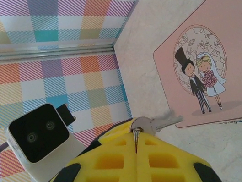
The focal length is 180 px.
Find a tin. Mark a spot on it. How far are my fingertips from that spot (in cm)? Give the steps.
Where the fingertips would meet: at (136, 143), depth ≈ 9.3 cm
Tin: at (227, 38), depth ≈ 24.3 cm
Ahead = object depth - fingertip depth = 24.3 - 9.3 = 15.0 cm
Right of the fingertips ≈ 12.6 cm
Down from the fingertips ≈ -8.5 cm
Total distance = √(ahead² + right² + down²) = √(15.0² + 12.6² + (-8.5)²) = 21.4 cm
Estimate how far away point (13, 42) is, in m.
0.707
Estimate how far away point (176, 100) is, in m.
0.361
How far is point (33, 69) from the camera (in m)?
0.794
